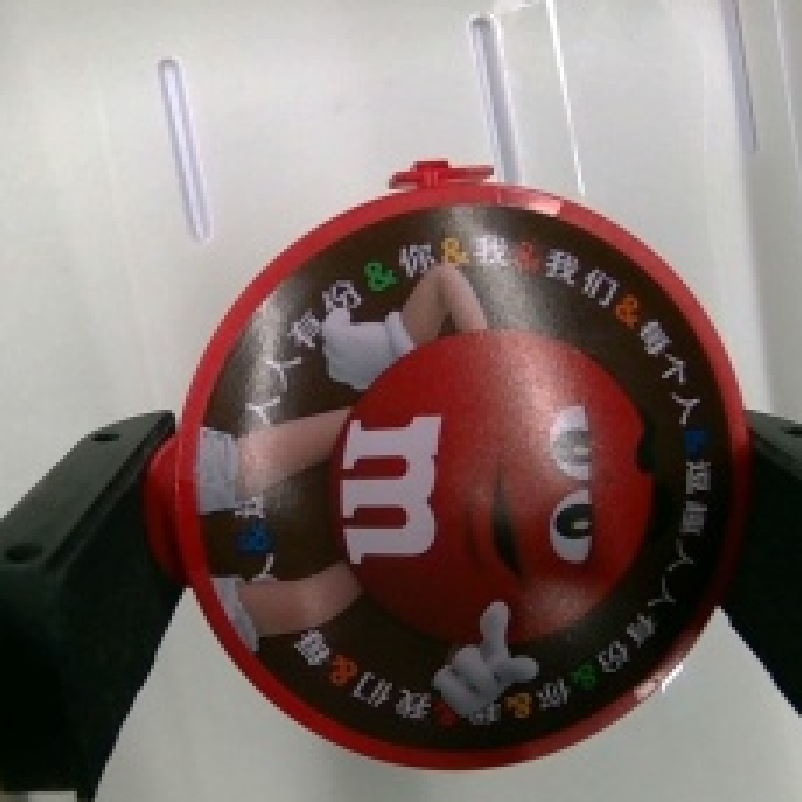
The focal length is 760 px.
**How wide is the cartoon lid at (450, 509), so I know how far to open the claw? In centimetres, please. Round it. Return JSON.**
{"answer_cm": 6}

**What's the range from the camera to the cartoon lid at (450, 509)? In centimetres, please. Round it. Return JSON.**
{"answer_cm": 7}

